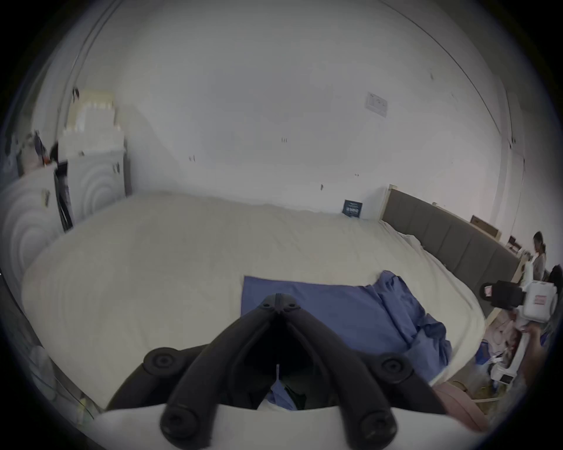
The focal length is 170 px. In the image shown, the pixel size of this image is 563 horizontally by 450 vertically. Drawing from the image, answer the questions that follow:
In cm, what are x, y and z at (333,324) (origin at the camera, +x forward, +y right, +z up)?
(34.5, 12.5, -24.1)

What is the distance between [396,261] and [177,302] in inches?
33.75

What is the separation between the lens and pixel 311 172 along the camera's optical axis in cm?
115.6

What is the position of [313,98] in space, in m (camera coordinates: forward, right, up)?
(0.930, 0.218, 0.894)

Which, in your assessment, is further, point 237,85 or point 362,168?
point 362,168

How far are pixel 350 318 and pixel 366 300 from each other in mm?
98

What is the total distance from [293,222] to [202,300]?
2.103ft

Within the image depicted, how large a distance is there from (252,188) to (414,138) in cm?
154.6

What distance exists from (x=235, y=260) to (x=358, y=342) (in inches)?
16.56

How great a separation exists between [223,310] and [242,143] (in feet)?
3.39

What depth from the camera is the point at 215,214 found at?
81.1 cm

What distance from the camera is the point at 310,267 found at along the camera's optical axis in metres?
0.55

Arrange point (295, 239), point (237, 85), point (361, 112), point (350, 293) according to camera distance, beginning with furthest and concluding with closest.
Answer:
point (361, 112)
point (237, 85)
point (295, 239)
point (350, 293)

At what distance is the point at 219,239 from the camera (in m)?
0.61

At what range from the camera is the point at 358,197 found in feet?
4.17

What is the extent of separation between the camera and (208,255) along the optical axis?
1.655 feet

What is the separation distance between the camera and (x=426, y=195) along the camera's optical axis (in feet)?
4.39

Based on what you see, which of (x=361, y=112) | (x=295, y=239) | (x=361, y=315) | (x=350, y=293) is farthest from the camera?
(x=361, y=112)

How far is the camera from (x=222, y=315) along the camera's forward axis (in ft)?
1.06

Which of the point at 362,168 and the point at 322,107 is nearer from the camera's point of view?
the point at 322,107

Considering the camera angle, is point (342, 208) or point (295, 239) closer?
point (295, 239)

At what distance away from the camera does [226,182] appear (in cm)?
111.7

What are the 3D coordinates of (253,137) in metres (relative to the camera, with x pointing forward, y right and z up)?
(1.017, -0.192, 0.596)
